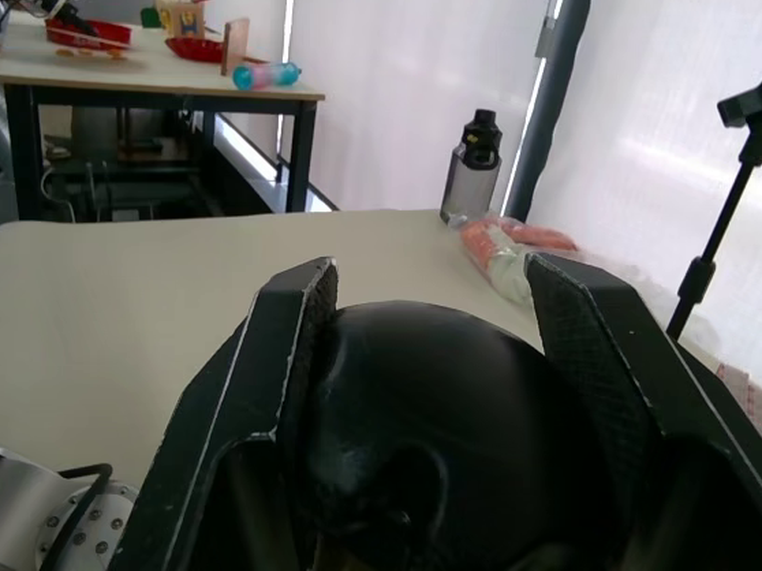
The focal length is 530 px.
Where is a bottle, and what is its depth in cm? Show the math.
Location: (475, 164)
Endpoints: (451, 164), (497, 173)
Apparent size = √((497 − 451)² + (173 − 164)²) = 47 px
True size ≈ 8.2 cm
Distance = focal length × true size / apparent size = 530 × 8.2 / 47 = 92.5 cm
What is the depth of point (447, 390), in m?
0.068
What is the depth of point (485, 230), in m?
0.815
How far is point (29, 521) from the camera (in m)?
0.260
